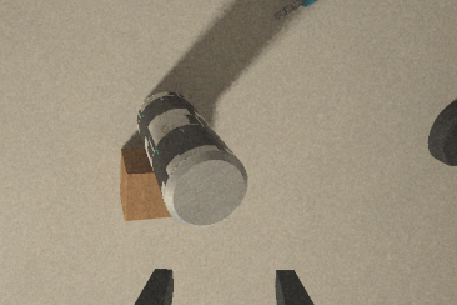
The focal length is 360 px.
the can @ (190,161) left-right offset from the fingertips ... Left: 19 mm
sensor-to-can @ (190,161) distance ... 202 mm
the block @ (140,188) lateral offset from jaws ... Left: 68 mm
forward distance from the gripper tips along the gripper's axis to the block @ (140,188) ... 158 mm
